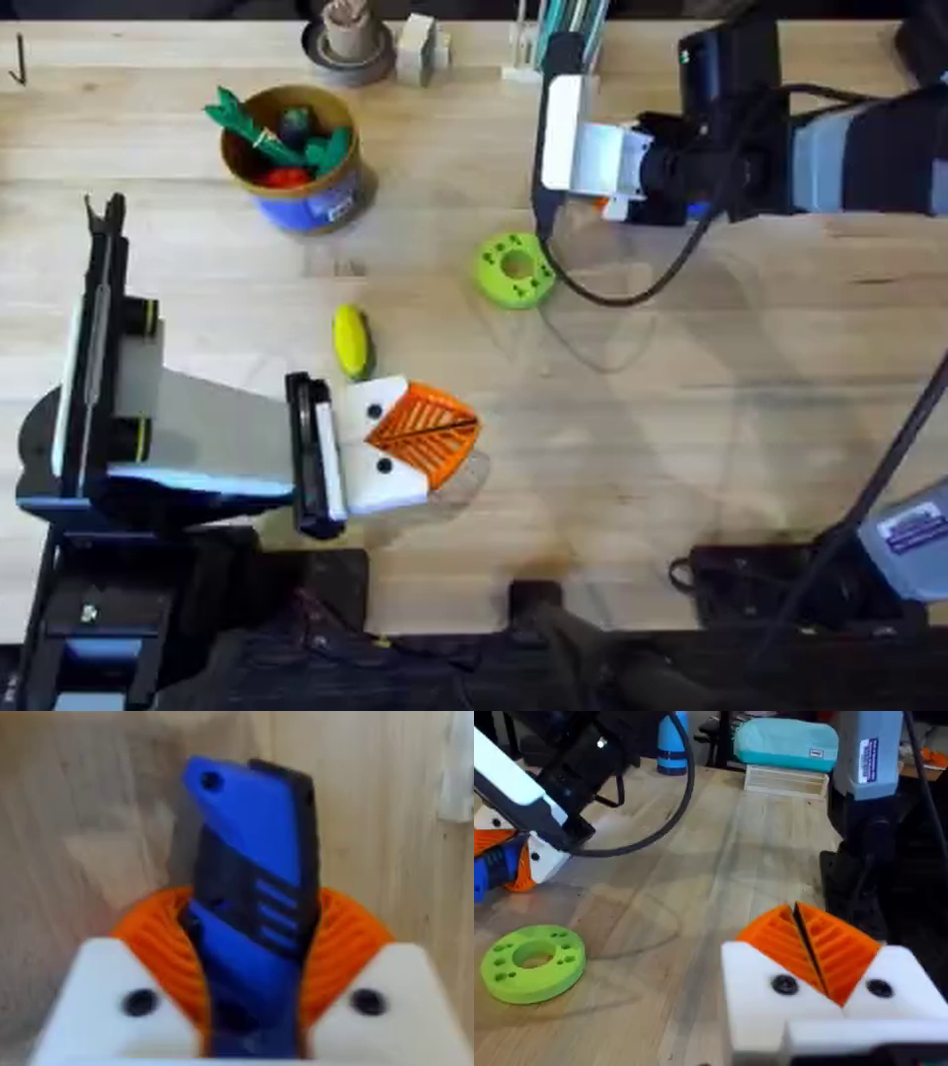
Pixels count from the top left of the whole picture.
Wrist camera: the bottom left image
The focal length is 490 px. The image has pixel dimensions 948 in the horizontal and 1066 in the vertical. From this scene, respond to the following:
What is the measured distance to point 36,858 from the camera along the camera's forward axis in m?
0.160

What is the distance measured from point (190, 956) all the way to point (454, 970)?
260mm

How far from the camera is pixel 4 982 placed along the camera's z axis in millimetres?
165

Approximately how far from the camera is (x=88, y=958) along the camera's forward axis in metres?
0.153

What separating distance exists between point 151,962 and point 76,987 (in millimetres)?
26

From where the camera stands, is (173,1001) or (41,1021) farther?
(41,1021)

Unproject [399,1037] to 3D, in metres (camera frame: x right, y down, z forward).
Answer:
(0.042, 0.038, 0.125)

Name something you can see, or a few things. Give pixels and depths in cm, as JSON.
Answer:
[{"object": "blue screwdriver", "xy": [250, 906], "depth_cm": 17.2}]

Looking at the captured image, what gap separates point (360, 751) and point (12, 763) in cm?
15.6

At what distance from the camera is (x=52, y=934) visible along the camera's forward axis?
170mm

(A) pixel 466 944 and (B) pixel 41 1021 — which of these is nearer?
(B) pixel 41 1021

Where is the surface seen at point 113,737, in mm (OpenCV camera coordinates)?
(-41, -51, 164)

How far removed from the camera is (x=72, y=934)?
17.4 cm

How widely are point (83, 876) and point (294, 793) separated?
0.257 ft

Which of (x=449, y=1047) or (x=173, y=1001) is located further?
(x=173, y=1001)

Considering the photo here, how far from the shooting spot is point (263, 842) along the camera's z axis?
166 mm

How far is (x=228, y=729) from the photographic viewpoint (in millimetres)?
188

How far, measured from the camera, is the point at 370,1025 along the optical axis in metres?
0.128
